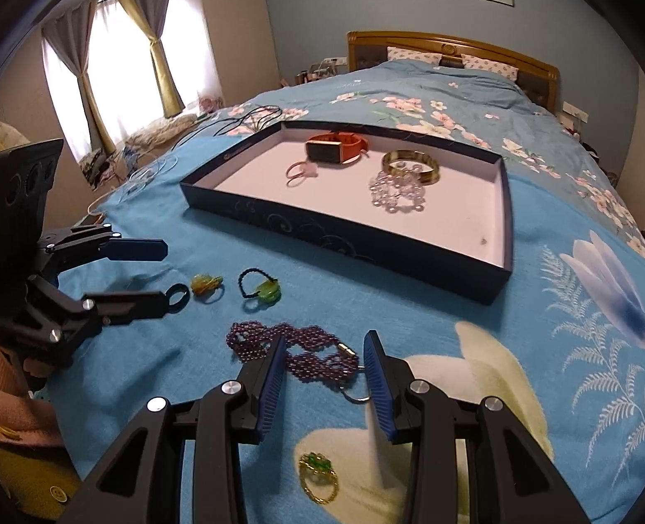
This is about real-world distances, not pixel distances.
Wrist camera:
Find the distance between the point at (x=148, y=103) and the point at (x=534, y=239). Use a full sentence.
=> The Euclidean distance from the point at (x=148, y=103) to the point at (x=534, y=239) measures 2806 millimetres.
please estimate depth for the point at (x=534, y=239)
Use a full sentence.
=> The point at (x=534, y=239) appears at a camera distance of 161 millimetres.
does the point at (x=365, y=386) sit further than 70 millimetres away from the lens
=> yes
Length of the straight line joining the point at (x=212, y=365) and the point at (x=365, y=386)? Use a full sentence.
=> The vector from the point at (x=212, y=365) to the point at (x=365, y=386) has a length of 85 millimetres.
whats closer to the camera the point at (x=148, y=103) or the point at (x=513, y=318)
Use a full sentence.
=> Weighing the point at (x=148, y=103) against the point at (x=513, y=318) for camera distance, the nearer is the point at (x=513, y=318).
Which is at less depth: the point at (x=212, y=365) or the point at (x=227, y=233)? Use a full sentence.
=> When the point at (x=212, y=365) and the point at (x=227, y=233) are compared by distance to the camera, the closer is the point at (x=212, y=365).
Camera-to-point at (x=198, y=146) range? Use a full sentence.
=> The distance between the camera and the point at (x=198, y=146) comes out to 417 millimetres.
